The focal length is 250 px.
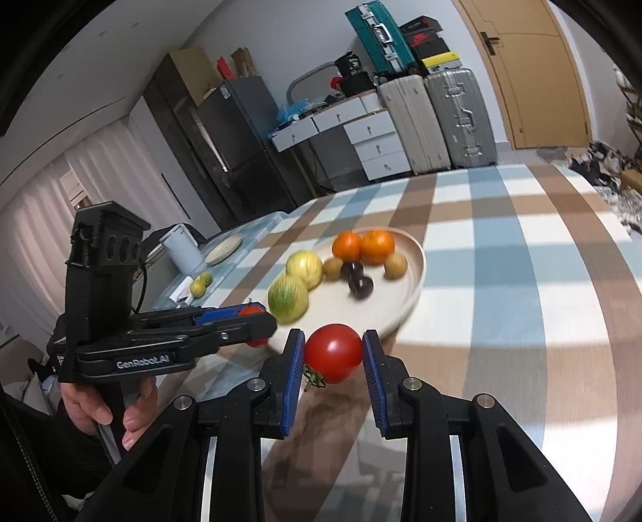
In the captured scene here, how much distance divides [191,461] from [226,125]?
120.14 inches

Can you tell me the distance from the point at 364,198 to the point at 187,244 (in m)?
1.078

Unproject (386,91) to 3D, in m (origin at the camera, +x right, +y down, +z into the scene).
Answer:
(0.414, -1.435, 1.465)

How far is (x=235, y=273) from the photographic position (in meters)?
0.561

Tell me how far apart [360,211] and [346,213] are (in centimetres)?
3.8

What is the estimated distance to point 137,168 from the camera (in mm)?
2666

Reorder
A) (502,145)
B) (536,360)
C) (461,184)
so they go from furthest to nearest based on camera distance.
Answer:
(502,145) > (461,184) > (536,360)

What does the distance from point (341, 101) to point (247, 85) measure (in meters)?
1.325

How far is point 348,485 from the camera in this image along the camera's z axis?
0.139 m

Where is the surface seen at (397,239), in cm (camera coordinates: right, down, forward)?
(9.0, -5.2, 33.0)

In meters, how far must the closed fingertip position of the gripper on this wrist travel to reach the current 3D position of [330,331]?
0.010

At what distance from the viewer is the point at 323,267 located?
13.84 inches

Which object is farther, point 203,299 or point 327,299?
point 203,299

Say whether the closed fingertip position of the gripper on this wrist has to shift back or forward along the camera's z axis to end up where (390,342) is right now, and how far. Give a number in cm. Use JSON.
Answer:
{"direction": "forward", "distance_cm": 10.6}

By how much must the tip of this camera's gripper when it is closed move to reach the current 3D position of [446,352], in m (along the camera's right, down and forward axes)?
(0.102, 0.030, 0.068)

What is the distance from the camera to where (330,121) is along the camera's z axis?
1.835 m

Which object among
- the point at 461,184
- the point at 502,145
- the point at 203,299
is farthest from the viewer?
the point at 502,145

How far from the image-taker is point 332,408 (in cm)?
20.3

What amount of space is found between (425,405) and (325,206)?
24.84 inches

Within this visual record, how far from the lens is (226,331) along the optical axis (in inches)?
5.56

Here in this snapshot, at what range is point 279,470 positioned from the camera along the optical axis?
0.547 feet

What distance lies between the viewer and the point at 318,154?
2715mm

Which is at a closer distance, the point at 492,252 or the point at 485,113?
the point at 492,252

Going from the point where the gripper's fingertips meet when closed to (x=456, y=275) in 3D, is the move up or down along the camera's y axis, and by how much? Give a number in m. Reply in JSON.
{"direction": "up", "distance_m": 0.039}

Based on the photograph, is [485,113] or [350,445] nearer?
[350,445]

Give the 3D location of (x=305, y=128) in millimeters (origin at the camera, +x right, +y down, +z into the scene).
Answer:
(-251, -1371, 1960)

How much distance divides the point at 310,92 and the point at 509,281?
2.884 m
